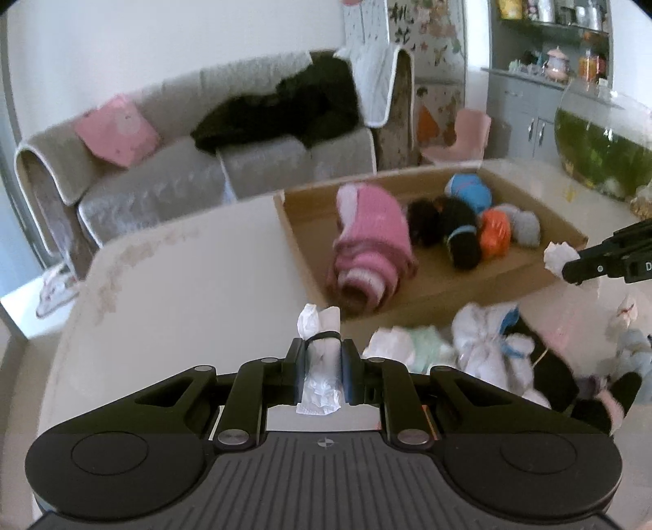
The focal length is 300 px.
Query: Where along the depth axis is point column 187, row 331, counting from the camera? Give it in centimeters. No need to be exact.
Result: approximately 27 centimeters
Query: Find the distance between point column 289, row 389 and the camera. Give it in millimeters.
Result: approximately 98 millimeters
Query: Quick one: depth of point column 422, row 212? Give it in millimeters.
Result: approximately 323 millimeters
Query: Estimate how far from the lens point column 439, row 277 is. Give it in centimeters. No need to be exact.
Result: approximately 30 centimeters
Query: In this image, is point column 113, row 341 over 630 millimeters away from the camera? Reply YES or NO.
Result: NO
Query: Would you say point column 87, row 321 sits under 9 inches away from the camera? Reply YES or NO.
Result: NO
